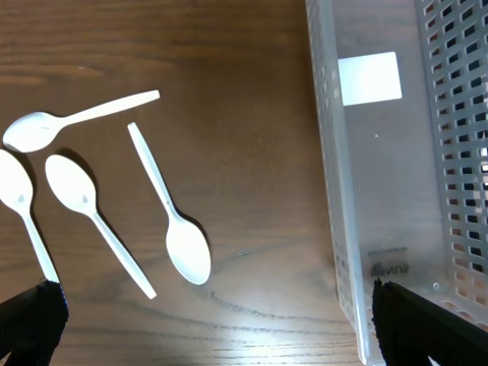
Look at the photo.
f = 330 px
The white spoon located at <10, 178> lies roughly 310 mm from the fingertips.
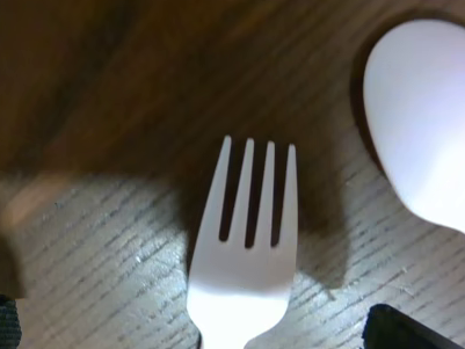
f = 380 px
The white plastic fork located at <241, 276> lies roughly 20 mm from the fingertips.
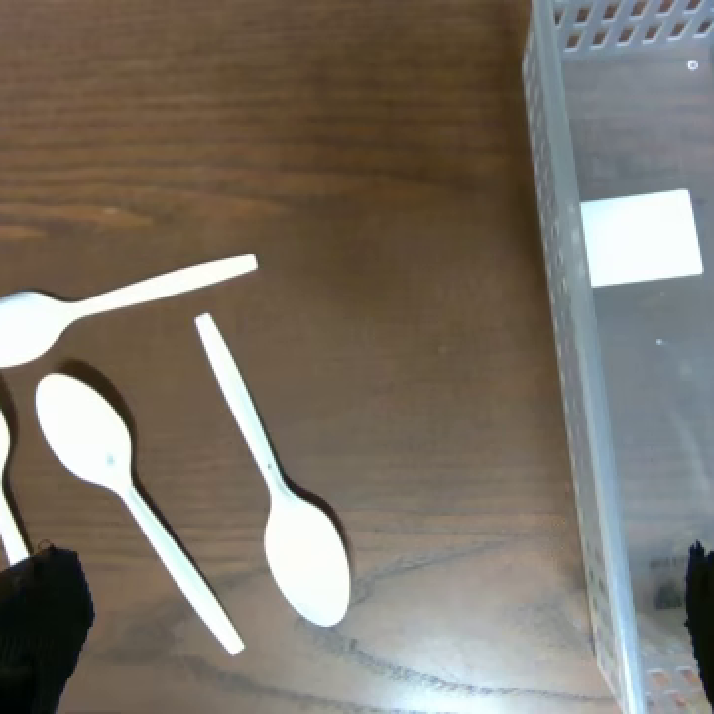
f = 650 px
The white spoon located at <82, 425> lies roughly 277 mm from the fingertips.
